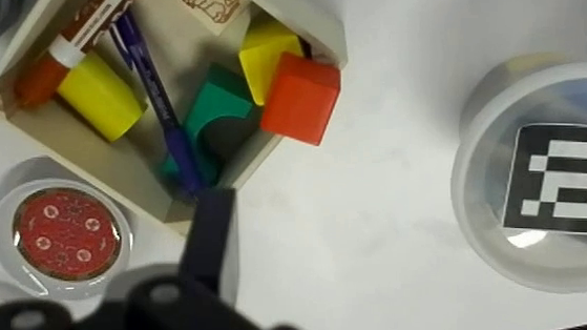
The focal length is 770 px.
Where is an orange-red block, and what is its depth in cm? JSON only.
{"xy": [300, 100], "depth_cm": 34.7}
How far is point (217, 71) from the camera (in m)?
0.42
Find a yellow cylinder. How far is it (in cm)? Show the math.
Location: (102, 97)
Edge pixels: (72, 69), (131, 128)
Size in the image = √((131 − 72)² + (128 − 69)²) = 83 px
Physical size ≈ 4.4 cm
Distance from the camera = focal length × physical size ÷ size in the image = 770 × 4.4 ÷ 83 = 40.8 cm
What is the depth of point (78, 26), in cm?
39.2
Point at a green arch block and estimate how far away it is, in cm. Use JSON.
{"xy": [219, 100], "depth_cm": 40.8}
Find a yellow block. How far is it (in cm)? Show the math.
Location: (267, 49)
Edge pixels: (246, 79), (287, 28)
Size in the image = √((287 − 246)² + (79 − 28)²) = 65 px
Physical size ≈ 3.2 cm
Distance from the camera = focal length × physical size ÷ size in the image = 770 × 3.2 ÷ 65 = 37.9 cm
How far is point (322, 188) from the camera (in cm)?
47.2
